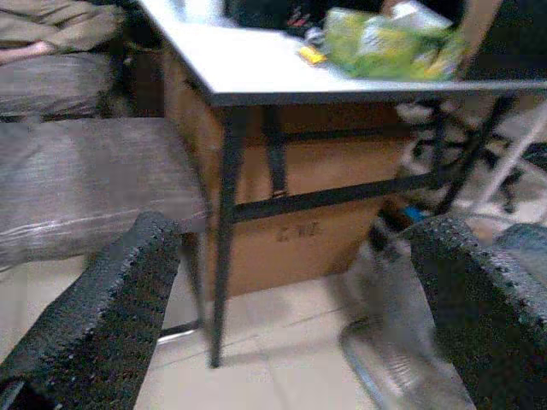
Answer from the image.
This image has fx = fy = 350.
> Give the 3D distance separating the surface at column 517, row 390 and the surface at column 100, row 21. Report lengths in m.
1.450
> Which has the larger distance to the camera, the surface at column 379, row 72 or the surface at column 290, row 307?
surface at column 290, row 307
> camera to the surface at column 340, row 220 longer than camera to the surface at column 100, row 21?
no
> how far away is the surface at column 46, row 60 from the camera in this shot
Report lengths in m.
1.087
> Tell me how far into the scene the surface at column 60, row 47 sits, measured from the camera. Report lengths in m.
1.132
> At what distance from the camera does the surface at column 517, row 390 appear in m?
0.064
